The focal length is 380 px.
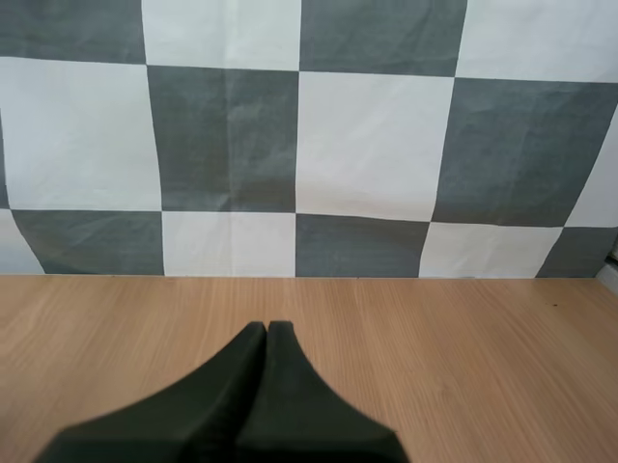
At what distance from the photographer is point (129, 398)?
297 mm

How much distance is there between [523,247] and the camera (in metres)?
0.448

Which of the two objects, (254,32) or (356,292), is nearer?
(254,32)

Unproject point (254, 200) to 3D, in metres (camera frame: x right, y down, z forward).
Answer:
(-0.065, -0.040, 0.428)

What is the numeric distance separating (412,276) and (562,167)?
0.201m

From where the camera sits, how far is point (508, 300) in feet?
1.431

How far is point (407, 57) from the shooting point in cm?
36.2

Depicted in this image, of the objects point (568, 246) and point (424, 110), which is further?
point (568, 246)

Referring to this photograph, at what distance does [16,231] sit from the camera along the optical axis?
422mm

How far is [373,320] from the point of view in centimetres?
39.3

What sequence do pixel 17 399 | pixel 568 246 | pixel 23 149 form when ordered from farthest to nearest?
pixel 568 246 > pixel 23 149 > pixel 17 399

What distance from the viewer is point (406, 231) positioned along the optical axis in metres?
0.439

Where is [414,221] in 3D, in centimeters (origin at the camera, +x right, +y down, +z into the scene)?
(11.9, -1.6, 43.3)

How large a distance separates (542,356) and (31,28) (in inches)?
23.13

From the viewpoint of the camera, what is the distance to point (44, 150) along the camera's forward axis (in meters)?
0.396

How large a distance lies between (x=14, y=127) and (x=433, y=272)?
493 mm

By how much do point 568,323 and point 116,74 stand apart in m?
0.546

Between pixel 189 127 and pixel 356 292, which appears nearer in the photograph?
pixel 189 127

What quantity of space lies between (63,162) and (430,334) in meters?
0.430

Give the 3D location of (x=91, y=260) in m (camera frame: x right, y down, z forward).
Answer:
(-0.257, 0.030, 0.433)

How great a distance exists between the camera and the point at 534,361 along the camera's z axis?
0.359 metres

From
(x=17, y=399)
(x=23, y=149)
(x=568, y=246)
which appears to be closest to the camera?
(x=17, y=399)

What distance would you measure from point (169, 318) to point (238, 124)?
8.38 inches
